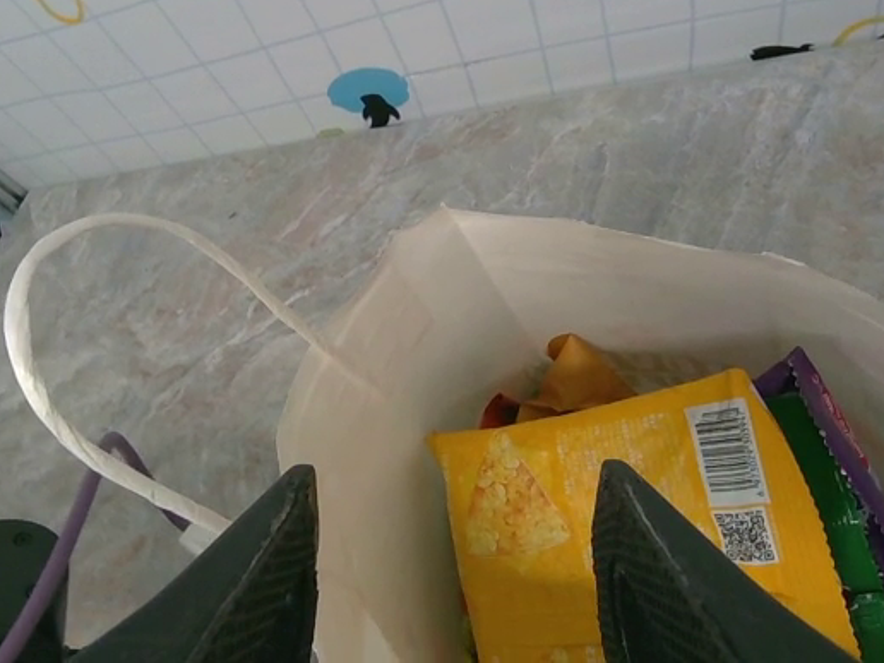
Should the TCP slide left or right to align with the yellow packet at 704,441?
right

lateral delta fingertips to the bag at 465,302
right 0.5 centimeters

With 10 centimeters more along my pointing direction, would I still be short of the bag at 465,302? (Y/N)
Y

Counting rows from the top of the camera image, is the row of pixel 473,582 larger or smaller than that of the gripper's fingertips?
larger

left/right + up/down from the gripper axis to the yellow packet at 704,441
right 7.8 centimeters, down 7.0 centimeters

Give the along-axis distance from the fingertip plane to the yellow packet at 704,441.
9.1 centimeters

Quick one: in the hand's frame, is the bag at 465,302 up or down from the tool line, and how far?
down 6.9 centimeters

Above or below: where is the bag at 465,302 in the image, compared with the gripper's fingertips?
above

